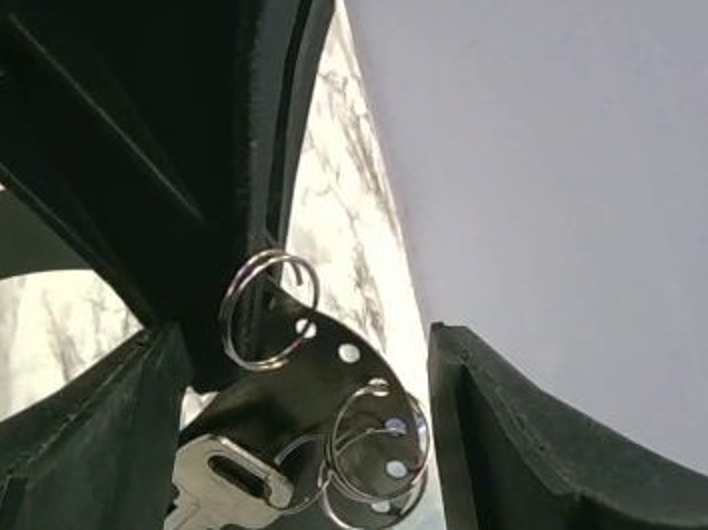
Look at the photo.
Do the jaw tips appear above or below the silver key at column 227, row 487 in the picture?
above
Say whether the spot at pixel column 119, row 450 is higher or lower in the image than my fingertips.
lower
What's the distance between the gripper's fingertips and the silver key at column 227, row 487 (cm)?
3.7 cm
